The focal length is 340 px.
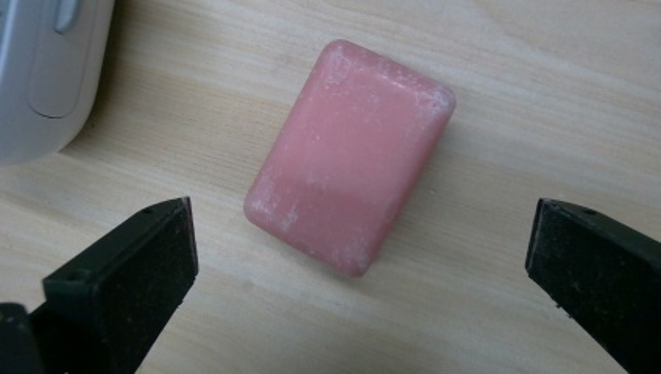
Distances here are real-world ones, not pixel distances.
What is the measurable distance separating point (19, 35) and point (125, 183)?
7.0 centimetres

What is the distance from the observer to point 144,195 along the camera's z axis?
0.165 meters

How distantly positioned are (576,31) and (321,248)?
0.436 feet

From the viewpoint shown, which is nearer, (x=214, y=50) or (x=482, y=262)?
(x=482, y=262)

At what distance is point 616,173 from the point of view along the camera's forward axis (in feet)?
0.430

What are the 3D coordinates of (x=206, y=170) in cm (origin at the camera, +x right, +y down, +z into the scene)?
(-5.8, -0.8, 16.0)

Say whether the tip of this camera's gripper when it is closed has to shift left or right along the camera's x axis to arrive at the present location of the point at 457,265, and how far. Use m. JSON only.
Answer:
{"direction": "right", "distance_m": 0.044}

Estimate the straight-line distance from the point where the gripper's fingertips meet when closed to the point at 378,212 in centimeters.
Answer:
1.0

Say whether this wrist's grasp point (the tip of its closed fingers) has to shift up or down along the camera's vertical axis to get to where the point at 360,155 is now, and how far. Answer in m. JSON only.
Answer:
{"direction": "up", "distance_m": 0.018}

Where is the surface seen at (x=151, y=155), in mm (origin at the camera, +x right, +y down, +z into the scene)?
(-87, -15, 165)

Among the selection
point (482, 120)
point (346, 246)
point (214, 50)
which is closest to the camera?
point (346, 246)

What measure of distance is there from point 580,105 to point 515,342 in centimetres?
9.8

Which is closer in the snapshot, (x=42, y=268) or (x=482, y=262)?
(x=482, y=262)

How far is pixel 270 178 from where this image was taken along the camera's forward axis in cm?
12.4

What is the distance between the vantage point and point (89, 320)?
0.184 ft

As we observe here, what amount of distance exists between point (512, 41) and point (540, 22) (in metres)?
0.013

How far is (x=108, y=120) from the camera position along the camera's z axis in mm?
169

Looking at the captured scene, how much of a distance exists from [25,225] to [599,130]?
27.2 cm

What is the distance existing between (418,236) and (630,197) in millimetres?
82

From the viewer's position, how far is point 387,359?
0.469 ft

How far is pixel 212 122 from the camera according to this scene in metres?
0.160

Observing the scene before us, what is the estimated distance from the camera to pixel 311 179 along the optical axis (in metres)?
0.121

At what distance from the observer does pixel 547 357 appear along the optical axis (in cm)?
13.3

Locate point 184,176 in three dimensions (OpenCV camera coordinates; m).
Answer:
(-0.069, -0.005, 0.161)

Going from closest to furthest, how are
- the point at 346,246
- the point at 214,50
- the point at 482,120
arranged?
the point at 346,246 → the point at 482,120 → the point at 214,50

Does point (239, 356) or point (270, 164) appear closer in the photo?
point (270, 164)

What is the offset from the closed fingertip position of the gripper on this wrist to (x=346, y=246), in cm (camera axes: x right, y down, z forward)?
(-0.3, 1.5, 0.7)
